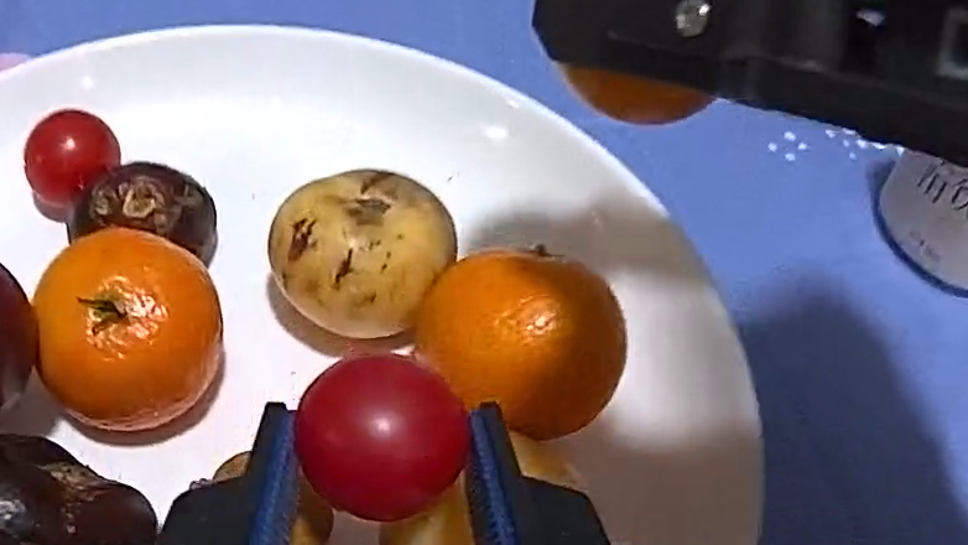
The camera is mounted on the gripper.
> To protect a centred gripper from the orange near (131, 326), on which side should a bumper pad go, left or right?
left
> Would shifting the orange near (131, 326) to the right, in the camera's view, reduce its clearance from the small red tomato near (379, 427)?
yes
